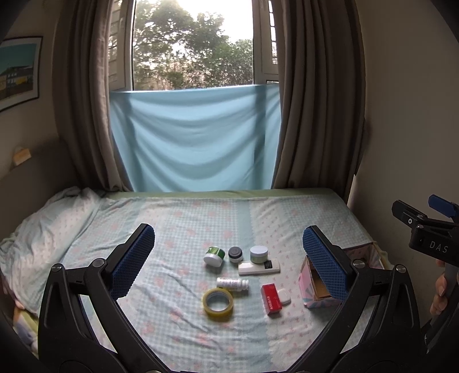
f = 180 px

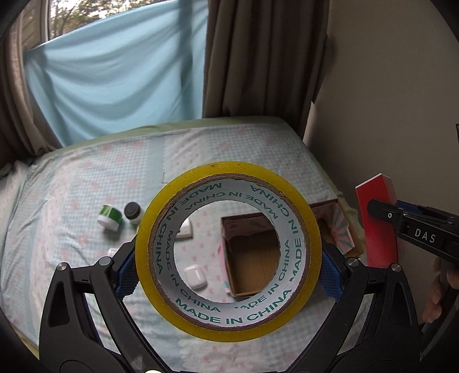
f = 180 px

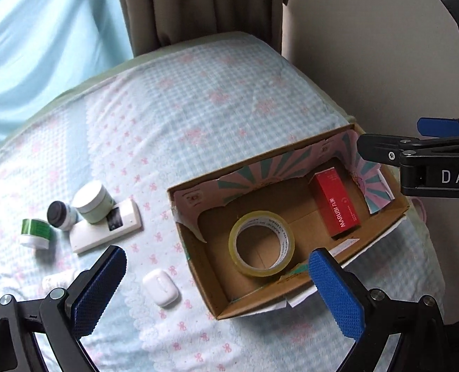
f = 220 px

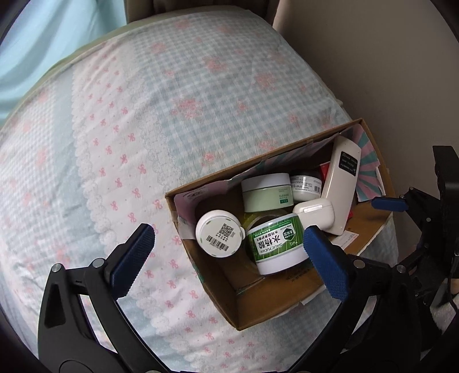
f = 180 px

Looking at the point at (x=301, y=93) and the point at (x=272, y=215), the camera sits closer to the point at (x=272, y=215).
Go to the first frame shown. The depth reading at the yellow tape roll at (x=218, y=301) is 0.475m.
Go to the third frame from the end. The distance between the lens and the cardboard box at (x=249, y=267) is 0.385m.
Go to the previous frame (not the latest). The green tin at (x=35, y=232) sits 0.284m from the camera.
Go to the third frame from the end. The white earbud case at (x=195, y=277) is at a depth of 0.358m.
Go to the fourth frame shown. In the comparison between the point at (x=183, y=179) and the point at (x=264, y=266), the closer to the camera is the point at (x=264, y=266).
